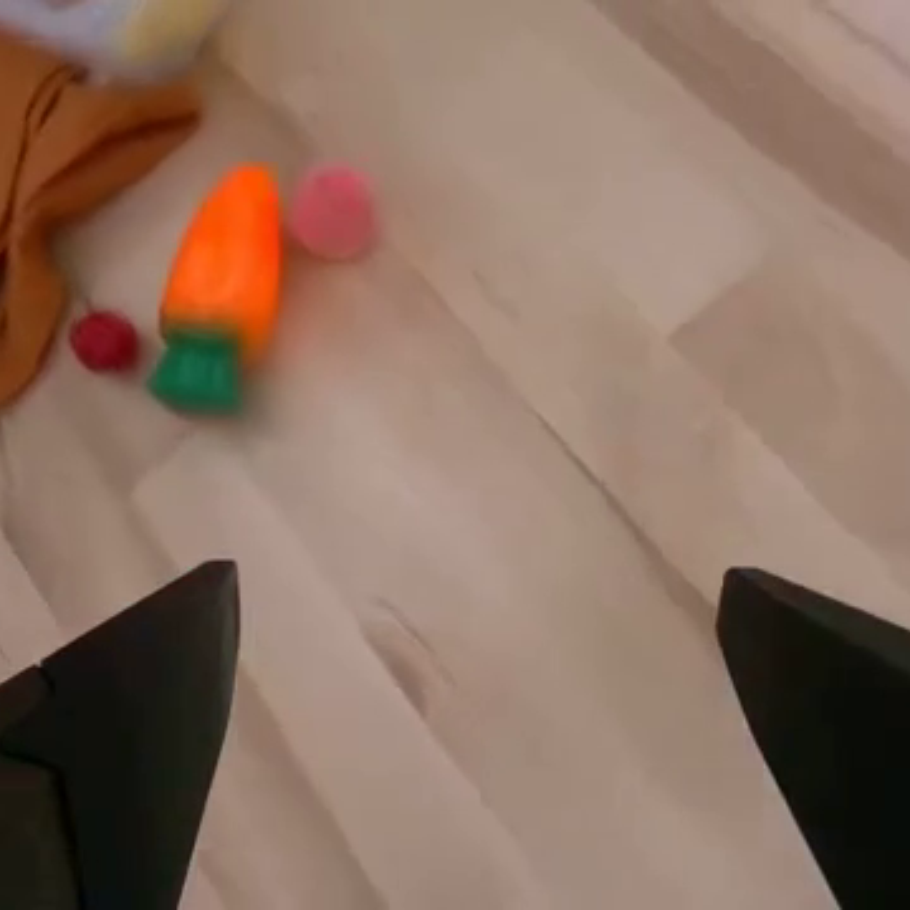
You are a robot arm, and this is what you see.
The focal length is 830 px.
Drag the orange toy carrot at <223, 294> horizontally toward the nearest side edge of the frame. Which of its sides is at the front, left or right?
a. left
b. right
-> a.
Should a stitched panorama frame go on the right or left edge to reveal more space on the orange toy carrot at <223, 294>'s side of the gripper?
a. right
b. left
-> b.
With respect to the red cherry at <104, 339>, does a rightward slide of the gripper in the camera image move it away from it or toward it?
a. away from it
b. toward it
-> a.
